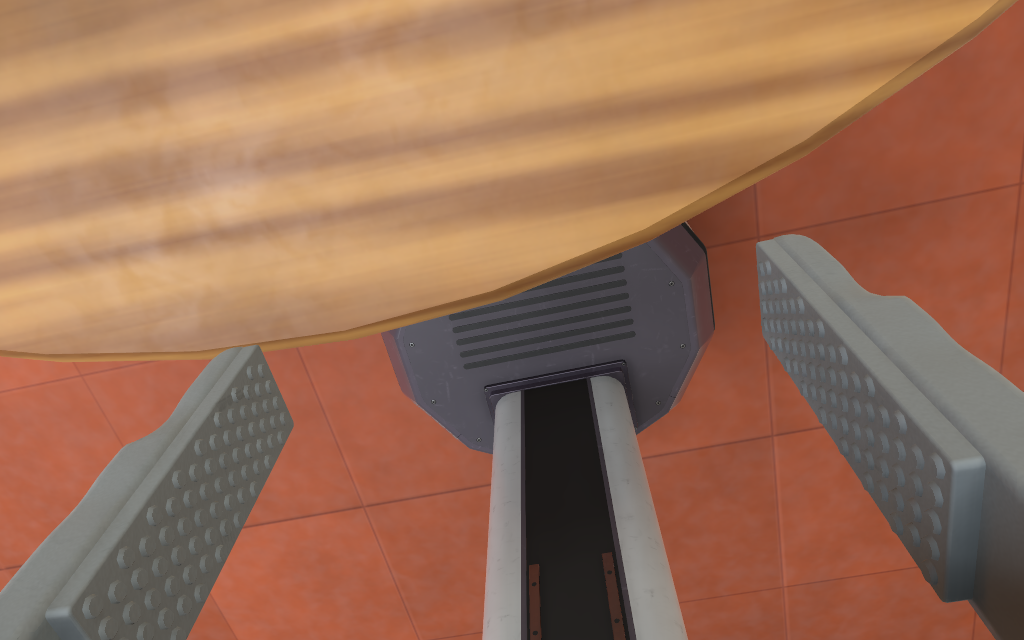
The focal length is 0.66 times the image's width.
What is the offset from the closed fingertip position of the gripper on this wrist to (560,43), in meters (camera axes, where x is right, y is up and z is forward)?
(0.029, 0.164, 0.249)

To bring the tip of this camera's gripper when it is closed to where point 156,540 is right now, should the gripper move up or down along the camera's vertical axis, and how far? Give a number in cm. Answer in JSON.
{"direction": "down", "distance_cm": 2.9}

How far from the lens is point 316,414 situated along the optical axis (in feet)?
4.664

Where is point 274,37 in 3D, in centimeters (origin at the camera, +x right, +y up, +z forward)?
(-13.7, 16.3, 39.5)

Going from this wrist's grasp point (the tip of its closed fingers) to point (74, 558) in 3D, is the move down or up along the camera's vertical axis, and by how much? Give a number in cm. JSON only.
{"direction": "down", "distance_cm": 2.8}

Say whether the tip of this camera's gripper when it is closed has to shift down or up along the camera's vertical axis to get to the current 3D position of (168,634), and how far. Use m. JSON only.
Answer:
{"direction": "down", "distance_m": 0.043}

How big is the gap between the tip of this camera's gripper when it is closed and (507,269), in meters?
0.315

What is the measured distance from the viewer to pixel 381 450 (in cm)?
146.2

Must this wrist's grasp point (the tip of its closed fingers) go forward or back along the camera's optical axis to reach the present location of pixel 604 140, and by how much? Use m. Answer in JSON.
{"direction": "forward", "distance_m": 0.274}

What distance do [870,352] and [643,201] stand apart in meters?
0.353

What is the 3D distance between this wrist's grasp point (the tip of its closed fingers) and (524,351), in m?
0.918

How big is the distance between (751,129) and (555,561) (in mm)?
512

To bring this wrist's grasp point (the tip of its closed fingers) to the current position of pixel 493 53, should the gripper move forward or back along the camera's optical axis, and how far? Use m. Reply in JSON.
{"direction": "forward", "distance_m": 0.252}

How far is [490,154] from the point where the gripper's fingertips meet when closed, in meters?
0.298

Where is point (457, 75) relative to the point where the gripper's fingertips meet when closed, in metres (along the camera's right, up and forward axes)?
(-0.031, 0.149, 0.258)

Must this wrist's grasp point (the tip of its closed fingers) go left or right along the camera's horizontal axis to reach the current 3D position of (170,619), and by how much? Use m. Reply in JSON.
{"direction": "left", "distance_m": 0.050}

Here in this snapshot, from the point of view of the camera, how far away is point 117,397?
1.407 meters

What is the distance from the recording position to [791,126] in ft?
1.362

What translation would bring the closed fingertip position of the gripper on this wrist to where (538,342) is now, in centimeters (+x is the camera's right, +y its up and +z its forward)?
(4.1, -3.0, 90.7)

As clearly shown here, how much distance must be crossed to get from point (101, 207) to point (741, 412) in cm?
124.5
